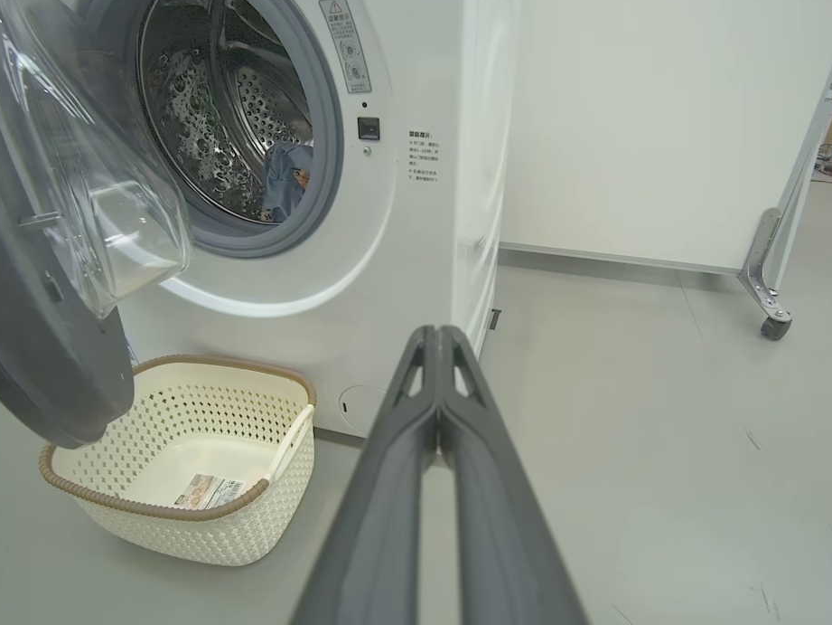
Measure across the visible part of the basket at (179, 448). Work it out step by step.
Actual span ≈ 25.7 cm
Opposite edges: (156, 550), (200, 357)
Span in the image = sqrt((200 - 156)^2 + (550 - 357)^2) = 198 px
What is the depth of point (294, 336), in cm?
59.1
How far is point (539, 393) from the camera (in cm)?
80.9
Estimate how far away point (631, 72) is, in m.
0.871
